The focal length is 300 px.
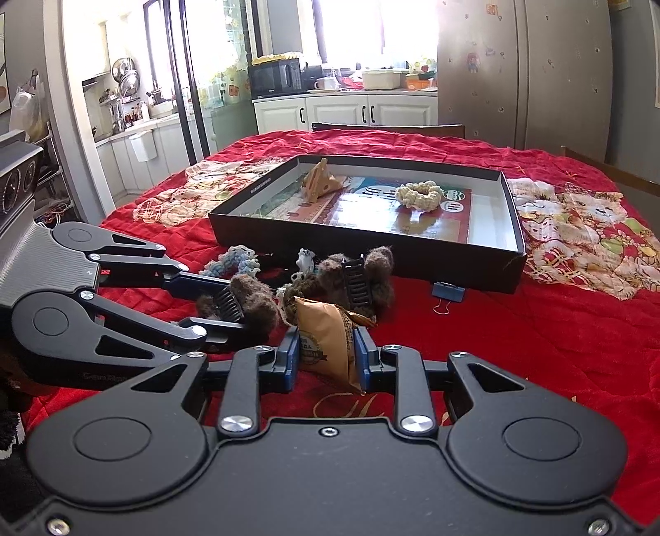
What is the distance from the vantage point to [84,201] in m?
1.128

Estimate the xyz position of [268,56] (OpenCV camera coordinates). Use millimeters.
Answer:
(-433, -1482, 1867)

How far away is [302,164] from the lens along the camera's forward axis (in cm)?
48.1

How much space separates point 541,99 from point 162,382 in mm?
1586

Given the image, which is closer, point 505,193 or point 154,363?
point 154,363

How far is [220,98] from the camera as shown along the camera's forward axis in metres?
1.969

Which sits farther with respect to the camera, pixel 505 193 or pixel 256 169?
pixel 256 169

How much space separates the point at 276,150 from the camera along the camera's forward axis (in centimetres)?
65.6

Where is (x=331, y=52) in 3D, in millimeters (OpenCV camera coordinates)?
(31, -1640, 2043)

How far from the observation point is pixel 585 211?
32.8cm

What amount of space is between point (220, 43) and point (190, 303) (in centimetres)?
236.2

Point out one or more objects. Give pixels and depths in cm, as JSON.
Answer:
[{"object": "black tray", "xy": [363, 241], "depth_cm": 26.0}]

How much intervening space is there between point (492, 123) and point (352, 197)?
4.006ft

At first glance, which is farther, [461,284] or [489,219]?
[489,219]

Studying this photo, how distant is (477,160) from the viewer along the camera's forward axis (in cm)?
52.0

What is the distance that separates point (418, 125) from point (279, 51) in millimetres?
1373

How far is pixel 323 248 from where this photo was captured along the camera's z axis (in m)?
0.282

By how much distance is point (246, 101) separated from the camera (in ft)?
7.006
